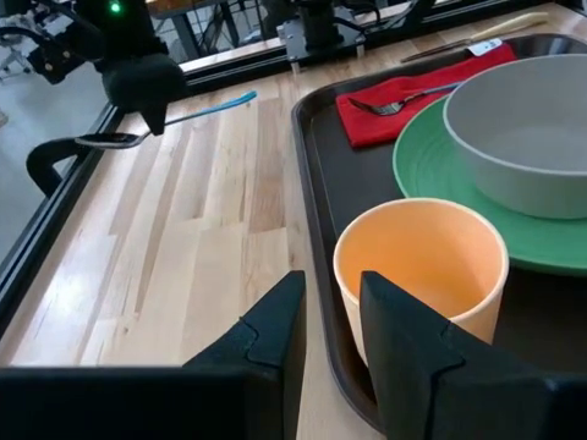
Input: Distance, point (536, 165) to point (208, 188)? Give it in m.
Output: About 0.341 meters.
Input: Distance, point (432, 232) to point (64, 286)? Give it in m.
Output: About 0.362 meters.
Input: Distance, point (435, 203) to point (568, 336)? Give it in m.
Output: About 0.124 meters.
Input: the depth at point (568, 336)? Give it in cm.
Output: About 24.2 centimeters.
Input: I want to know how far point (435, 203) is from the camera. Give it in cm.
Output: About 22.6 centimeters.
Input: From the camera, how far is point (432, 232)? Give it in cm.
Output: About 23.8 centimeters.
